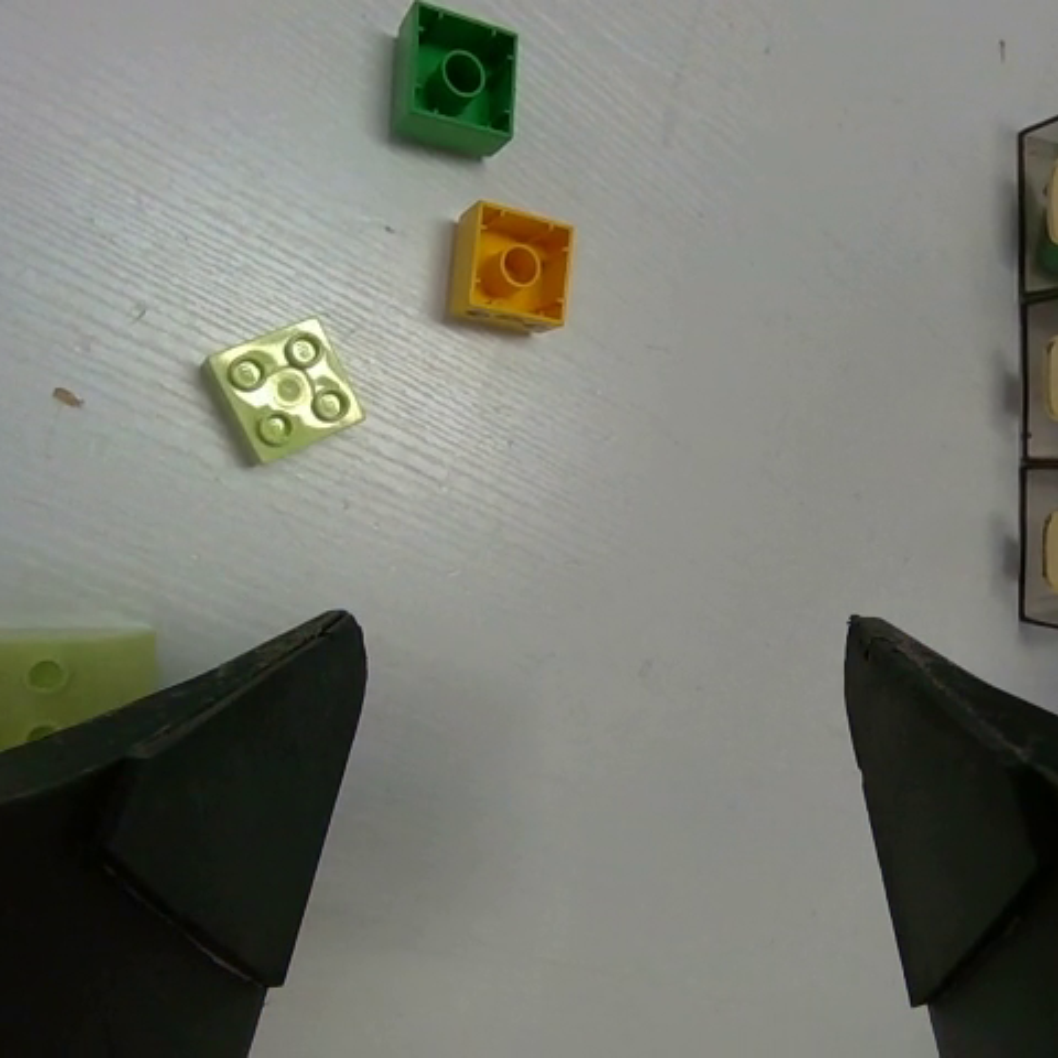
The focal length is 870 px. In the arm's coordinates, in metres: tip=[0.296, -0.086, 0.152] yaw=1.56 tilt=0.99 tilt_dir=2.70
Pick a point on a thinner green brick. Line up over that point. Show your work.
Thinner green brick: at (455, 65)
Going straight down, the gripper lands at: (372, 581)
Offset right in the picture ~ 0.017 m
Offset up in the picture ~ 0.154 m
Picture right, in the arm's axes = (cos(yaw), sin(yaw)) = (cos(1.56), sin(1.56)) = (0.011, 1.000)
Picture up, in the arm's axes = (-sin(yaw), cos(yaw)) = (-1.000, 0.011)
Move = offset right * picture right + offset up * picture up = 0.017 * (0.011, 1.000) + 0.154 * (-1.000, 0.011) = (-0.154, 0.019) m
Goal = tip + move = (0.296, -0.086) + (-0.154, 0.019) = (0.142, -0.067) m
Length of the move = sqrt((-0.154)**2 + 0.019**2) = 0.155 m
Lined up before moving (within 0.02 m)? 0.155 >= 0.02, so no
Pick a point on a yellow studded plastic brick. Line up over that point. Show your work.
Yellow studded plastic brick: at (283, 384)
Going straight down, the gripper lands at: (372, 581)
Offset right in the picture ~ -0.031 m
Offset up in the picture ~ 0.057 m
Picture right, in the arm's axes = (cos(yaw), sin(yaw)) = (cos(1.56), sin(1.56)) = (0.011, 1.000)
Picture up, in the arm's axes = (-sin(yaw), cos(yaw)) = (-1.000, 0.011)
Move = offset right * picture right + offset up * picture up = -0.031 * (0.011, 1.000) + 0.057 * (-1.000, 0.011) = (-0.057, -0.030) m
Goal = tip + move = (0.296, -0.086) + (-0.057, -0.030) = (0.239, -0.116) m
Length of the move = sqrt((-0.057)**2 + (-0.030)**2) = 0.064 m
Lined up before moving (within 0.02 m)? 0.064 >= 0.02, so no
